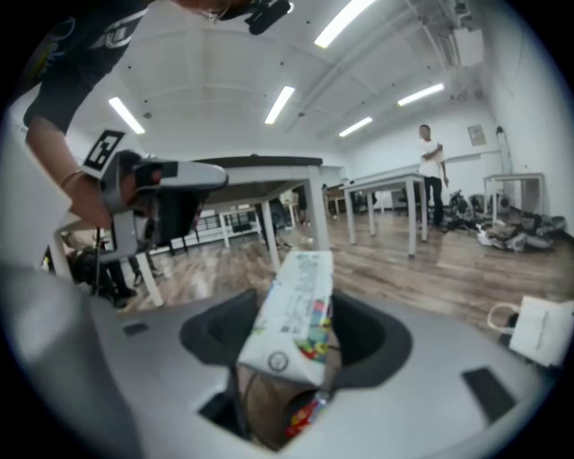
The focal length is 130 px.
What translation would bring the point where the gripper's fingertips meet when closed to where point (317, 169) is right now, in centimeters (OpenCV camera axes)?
(10.4, -26.8, 39.0)

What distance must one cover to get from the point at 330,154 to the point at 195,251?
570.2 centimetres

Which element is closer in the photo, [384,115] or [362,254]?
[362,254]

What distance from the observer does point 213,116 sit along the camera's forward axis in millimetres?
2883

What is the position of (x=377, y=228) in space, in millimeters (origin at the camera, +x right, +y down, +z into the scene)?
(1527, 51, 2189)

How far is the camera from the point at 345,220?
3.736m

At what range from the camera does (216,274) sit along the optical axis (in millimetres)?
1326

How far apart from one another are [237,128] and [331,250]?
4347 mm

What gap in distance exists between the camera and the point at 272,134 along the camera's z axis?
3.963 m

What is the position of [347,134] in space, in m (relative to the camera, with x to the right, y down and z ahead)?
(2.201, -3.629, 4.534)

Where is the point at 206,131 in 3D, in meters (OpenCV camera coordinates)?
(-2.481, -2.739, 3.065)

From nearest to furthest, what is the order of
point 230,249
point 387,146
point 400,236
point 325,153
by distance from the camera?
point 400,236
point 230,249
point 387,146
point 325,153

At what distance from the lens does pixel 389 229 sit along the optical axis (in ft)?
6.255

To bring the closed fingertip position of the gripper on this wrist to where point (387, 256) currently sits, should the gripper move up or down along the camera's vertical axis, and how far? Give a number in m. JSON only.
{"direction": "down", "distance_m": 0.239}

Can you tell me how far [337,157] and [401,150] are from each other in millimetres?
2543

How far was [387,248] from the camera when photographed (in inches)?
48.86

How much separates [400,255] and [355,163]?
16.952 feet

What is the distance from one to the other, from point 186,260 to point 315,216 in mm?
2540

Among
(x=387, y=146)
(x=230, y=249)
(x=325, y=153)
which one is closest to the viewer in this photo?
(x=230, y=249)

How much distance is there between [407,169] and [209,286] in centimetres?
555.6

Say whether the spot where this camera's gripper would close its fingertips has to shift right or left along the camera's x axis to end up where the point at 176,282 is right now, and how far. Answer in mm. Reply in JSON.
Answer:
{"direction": "left", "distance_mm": 1275}

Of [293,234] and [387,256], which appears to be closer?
[387,256]

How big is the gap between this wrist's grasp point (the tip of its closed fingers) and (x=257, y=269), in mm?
1363

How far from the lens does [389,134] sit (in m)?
3.429

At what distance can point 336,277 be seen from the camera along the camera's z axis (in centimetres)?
95.7

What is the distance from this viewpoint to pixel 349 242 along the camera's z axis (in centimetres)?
173.1

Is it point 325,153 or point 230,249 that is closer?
point 230,249
